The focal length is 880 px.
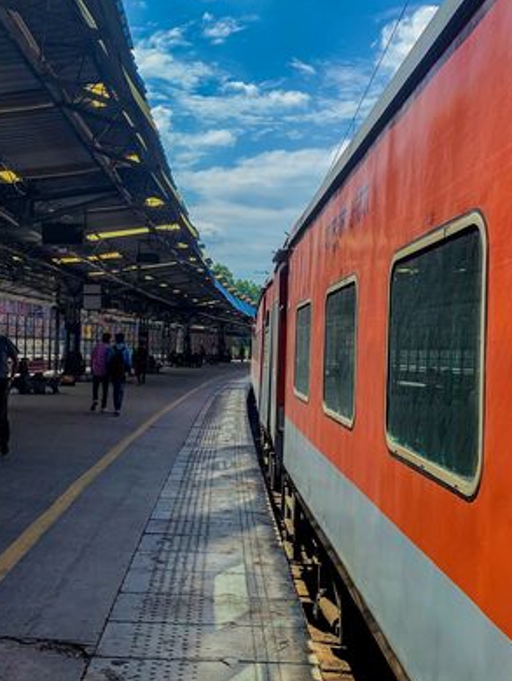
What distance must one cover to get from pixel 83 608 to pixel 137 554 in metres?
1.38

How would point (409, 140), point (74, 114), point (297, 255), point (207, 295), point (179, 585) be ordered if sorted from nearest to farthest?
1. point (409, 140)
2. point (179, 585)
3. point (297, 255)
4. point (74, 114)
5. point (207, 295)

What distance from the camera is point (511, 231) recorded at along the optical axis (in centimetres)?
217

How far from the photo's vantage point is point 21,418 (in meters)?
16.7

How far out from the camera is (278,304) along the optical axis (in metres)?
9.79

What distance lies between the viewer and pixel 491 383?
2.26m

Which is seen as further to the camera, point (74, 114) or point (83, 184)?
point (83, 184)

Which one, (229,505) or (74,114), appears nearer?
(229,505)

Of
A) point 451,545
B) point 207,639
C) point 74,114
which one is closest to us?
point 451,545

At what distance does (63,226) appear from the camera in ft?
59.1

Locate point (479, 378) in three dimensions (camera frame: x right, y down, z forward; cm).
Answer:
(60, 10, 237)

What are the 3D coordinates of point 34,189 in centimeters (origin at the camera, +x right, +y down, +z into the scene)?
(-441, -300, 1729)

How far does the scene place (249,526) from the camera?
25.7ft

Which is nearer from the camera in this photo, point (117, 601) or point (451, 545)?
point (451, 545)

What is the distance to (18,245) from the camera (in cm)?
2274

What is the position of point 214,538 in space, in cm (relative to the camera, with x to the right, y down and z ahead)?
(-35, 165, 728)

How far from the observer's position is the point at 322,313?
5.78 metres

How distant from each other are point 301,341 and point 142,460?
5017 millimetres

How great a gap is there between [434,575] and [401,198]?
54.9 inches

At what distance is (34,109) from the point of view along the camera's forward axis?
11.6m

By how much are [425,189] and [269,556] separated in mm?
4360

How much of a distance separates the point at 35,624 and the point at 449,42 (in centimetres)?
374

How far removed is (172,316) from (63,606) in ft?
190
